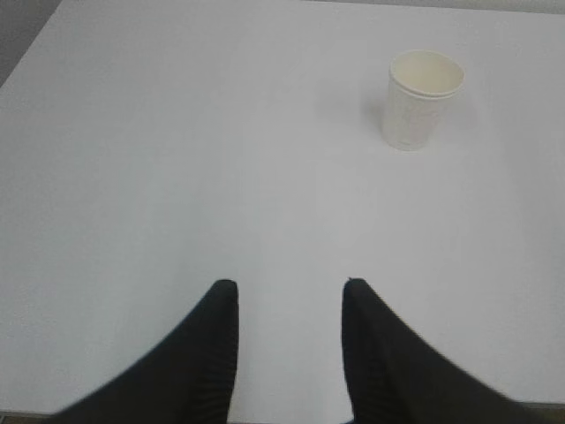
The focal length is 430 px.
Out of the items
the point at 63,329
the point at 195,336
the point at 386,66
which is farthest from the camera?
the point at 386,66

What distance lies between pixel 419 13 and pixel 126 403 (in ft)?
2.268

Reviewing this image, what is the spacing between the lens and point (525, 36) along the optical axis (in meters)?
0.614

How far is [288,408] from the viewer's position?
312 millimetres

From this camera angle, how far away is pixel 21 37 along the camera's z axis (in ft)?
2.141

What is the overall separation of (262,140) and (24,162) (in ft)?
0.805

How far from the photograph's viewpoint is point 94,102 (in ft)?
1.668

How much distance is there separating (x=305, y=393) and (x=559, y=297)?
23.1 centimetres

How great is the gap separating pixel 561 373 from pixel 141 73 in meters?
0.526

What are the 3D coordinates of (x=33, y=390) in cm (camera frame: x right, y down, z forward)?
(-17.9, 13.9, 31.5)

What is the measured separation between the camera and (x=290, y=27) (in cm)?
61.6

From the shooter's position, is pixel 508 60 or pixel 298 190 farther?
pixel 508 60

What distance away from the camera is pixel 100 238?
0.394 metres

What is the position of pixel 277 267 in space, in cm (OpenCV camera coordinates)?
(-0.4, 6.1, 38.1)

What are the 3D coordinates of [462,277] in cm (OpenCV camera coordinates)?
(15.6, 6.9, 37.9)

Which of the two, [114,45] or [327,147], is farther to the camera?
[114,45]

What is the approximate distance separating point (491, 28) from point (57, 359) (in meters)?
0.660

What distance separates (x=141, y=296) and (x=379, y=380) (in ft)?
1.033

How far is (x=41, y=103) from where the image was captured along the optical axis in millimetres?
503

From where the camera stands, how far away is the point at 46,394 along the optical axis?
1.029 ft

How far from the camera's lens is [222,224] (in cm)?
40.7

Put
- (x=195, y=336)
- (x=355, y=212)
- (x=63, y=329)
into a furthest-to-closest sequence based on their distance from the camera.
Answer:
(x=355, y=212) > (x=63, y=329) > (x=195, y=336)
